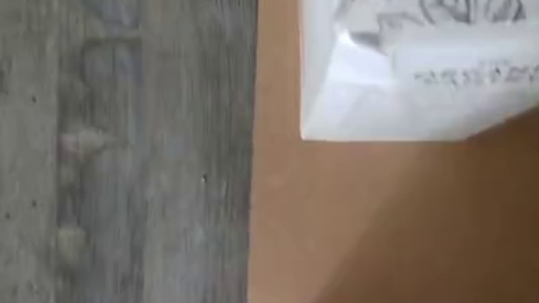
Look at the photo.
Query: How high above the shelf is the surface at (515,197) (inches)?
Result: approximately 0.0 inches
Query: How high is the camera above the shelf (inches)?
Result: approximately 13.2 inches
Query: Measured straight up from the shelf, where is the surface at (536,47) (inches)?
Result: approximately 7.0 inches
